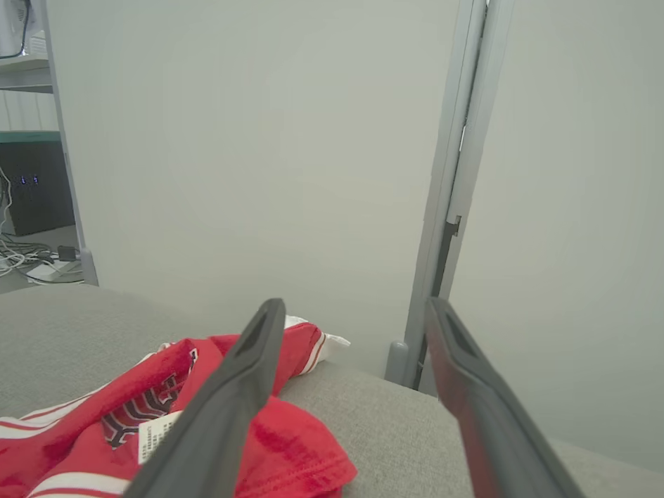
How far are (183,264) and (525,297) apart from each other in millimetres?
755

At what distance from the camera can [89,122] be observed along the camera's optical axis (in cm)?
89.9

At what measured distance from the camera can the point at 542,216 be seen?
1.642 feet

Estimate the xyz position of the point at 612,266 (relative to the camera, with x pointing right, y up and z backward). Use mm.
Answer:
(400, -24, -471)

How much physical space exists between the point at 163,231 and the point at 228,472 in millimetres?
907

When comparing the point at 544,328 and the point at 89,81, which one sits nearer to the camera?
the point at 544,328

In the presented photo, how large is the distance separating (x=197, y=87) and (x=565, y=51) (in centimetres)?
64.2

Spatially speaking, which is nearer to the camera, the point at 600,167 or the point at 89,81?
the point at 600,167

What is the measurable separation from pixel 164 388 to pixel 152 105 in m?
0.722

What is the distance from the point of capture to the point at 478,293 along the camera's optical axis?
0.567 metres

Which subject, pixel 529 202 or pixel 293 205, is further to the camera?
pixel 293 205

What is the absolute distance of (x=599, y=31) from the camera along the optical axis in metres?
0.429

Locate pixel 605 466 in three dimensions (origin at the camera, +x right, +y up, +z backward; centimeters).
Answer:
(23.8, -18.9, -27.0)

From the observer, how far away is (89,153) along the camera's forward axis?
93.0 centimetres

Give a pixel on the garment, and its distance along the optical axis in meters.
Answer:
(110, 432), 0.228 meters

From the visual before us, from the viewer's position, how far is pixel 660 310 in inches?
17.76

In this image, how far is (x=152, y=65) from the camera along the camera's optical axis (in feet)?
2.512

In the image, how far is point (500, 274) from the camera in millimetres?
544
